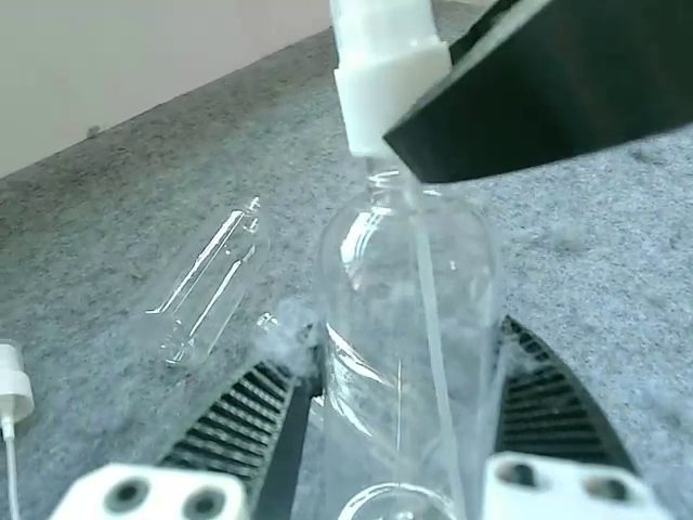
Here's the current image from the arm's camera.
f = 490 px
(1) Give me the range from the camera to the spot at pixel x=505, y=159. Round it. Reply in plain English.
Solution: Depth: 0.06 m.
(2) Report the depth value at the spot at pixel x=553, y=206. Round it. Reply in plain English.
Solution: The depth is 0.31 m.
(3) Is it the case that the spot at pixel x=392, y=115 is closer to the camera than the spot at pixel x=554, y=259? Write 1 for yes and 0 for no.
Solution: 1
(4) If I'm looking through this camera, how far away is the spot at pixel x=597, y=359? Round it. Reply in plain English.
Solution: Somewhere near 0.23 m.
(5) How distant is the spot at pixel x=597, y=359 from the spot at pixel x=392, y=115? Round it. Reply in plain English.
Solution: They're about 0.19 m apart.
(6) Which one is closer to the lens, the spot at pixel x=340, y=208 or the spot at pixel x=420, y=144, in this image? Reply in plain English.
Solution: The spot at pixel x=420, y=144 is in front.
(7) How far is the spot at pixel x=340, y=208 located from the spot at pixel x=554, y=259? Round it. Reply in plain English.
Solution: Straight line: 0.14 m.
